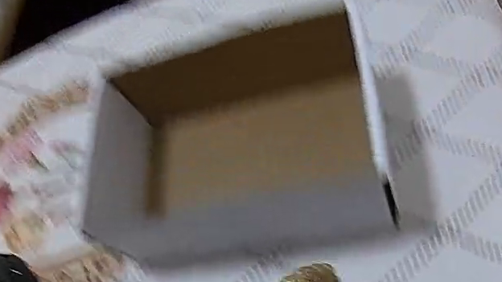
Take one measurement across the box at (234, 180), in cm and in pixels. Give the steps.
Actual size ≈ 14.2 cm
Endpoints: (213, 42), (246, 257)
Size in the image = sqrt((246 - 213)^2 + (257 - 42)^2) = 218 px
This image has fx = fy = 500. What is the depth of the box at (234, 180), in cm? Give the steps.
Distance = focal length * actual size / size in the image = 500 * 14.2 / 218 = 32.6 cm
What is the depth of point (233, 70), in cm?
33.0
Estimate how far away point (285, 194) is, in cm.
24.4
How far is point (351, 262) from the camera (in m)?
0.286
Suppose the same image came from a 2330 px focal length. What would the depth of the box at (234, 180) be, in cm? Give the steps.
Distance = focal length * actual size / size in the image = 2330 * 14.2 / 218 = 151.8 cm
